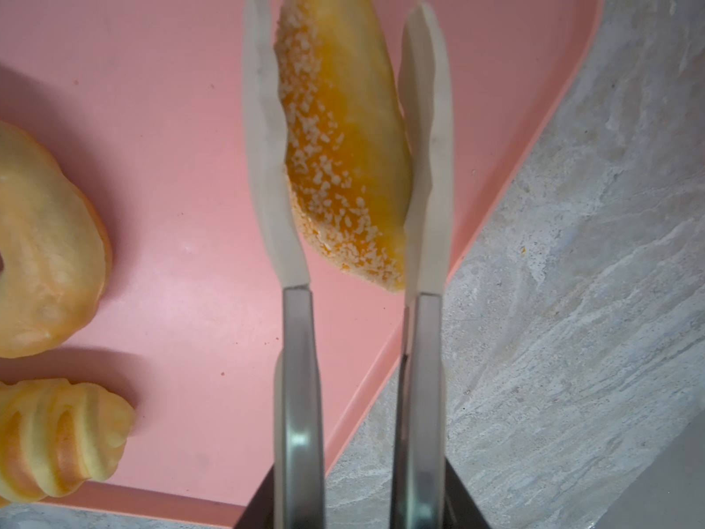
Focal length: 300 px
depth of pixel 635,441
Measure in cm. 27.5 centimetres
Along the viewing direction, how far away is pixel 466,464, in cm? 25.3 centimetres
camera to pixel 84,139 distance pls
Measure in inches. 5.3 inches
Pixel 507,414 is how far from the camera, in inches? 9.3 inches
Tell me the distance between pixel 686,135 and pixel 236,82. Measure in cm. 24.5 centimetres
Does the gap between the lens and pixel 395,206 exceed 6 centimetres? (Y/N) Y
